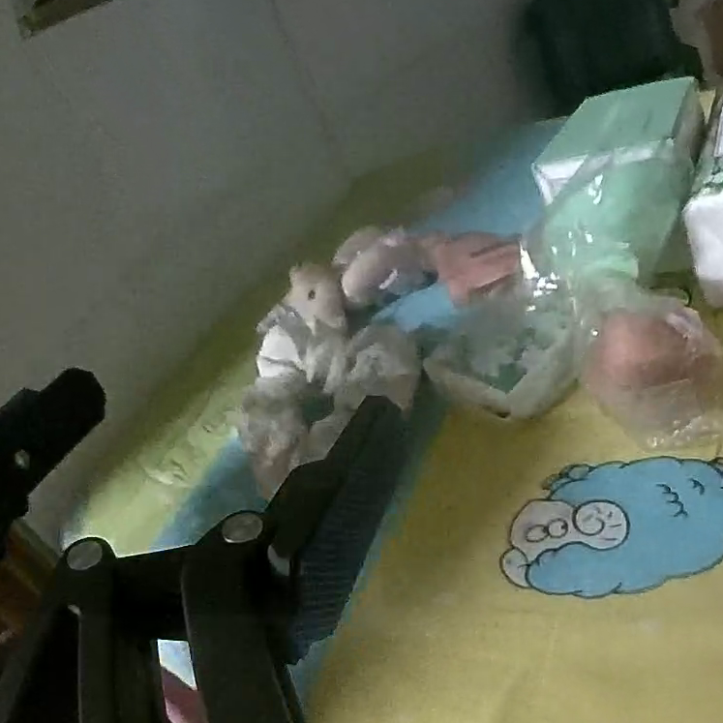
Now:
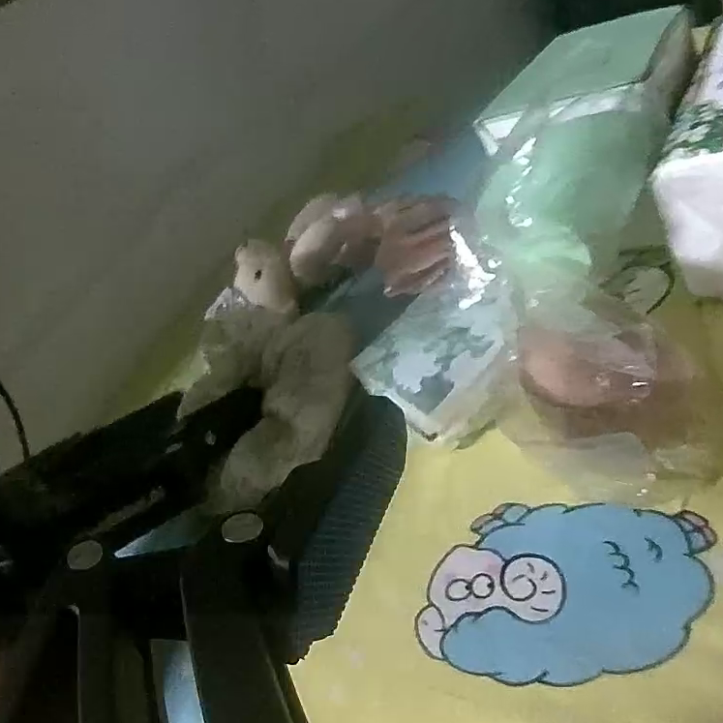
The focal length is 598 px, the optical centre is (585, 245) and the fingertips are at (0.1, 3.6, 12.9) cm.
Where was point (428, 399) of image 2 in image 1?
[504, 383]
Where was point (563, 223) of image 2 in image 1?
[623, 240]
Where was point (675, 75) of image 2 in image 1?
[693, 134]
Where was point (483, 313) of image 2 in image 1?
[545, 317]
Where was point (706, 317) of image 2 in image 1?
[720, 321]
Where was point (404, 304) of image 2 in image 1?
[471, 312]
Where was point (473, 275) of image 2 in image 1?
[537, 286]
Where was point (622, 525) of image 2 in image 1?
[670, 471]
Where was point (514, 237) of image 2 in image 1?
[582, 252]
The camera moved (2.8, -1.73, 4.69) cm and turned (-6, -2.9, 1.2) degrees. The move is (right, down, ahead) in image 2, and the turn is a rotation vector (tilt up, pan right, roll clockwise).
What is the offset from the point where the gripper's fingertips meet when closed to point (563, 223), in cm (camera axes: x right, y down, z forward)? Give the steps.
Match in image 1: (623, 240)
Lens distortion: small
Without the rotation = (623, 240) rotated by (6, 2.9, -1.2) degrees = (653, 176)
Disparity in x = 653 - 563 = 90 px
Pixels from centre = 653 - 585 = 68 px
Depth = (focal length × move right - pixels from centre × move ahead) / disparity = (598 × 2.8 - 68 × 4.69) / 90 = (1674.4 - 318.92) / 90 = 1355.48 / 90 = 15.1 cm
Right of the camera = (x - centre x) × depth / focal length = (563 - 585) × 15.1 / 598 = -0.6 cm
Down from the camera = (y - centre y) × depth / focal length = (223 - 245) × 15.1 / 598 = -0.6 cm
Offset = (right, down, depth) - fingertips = (-0.6, -0.6, 15.1) - (0.1, 3.6, 12.9) = (-0.7, -4.2, 2.2) cm
Between the fingers? no
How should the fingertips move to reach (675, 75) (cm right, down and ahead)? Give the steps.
Match in image 1: (693, 134)
Lens distortion: small
Without the rotation = (693, 134) rotated by (6, 2.9, -1.2) degrees = (725, 63)
Disparity in x = 725 - 675 = 50 px
Pixels from centre = 725 - 585 = 140 px
Depth = (focal length × move right - pixels from centre × move ahead) / disparity = (598 × 2.8 - 140 × 4.69) / 50 = (1674.4 - 656.6) / 50 = 1017.8 / 50 = 20.4 cm
Right of the camera ≈ 3.1 cm
Down from the camera ≈ -6.0 cm
Offset = (right, down, depth) - fingertips = (3.1, -6.0, 20.4) - (0.1, 3.6, 12.9) = (3.0, -9.6, 7.5) cm
Between the fingers? no
